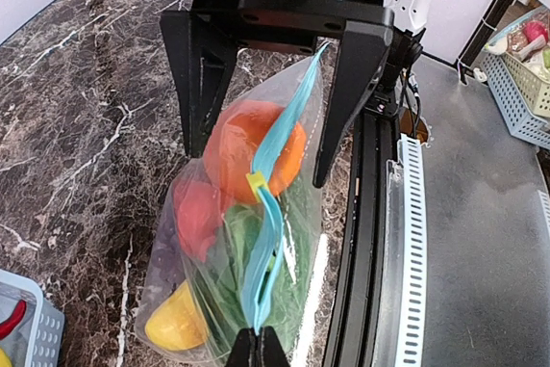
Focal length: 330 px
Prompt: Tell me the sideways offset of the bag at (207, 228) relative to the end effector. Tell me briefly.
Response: For the bag at (207, 228): 2.5 cm left.

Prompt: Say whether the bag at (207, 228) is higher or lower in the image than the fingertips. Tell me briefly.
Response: In the image, the bag at (207, 228) appears higher than the fingertips.

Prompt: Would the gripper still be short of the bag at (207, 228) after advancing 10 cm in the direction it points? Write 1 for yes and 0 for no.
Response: 0

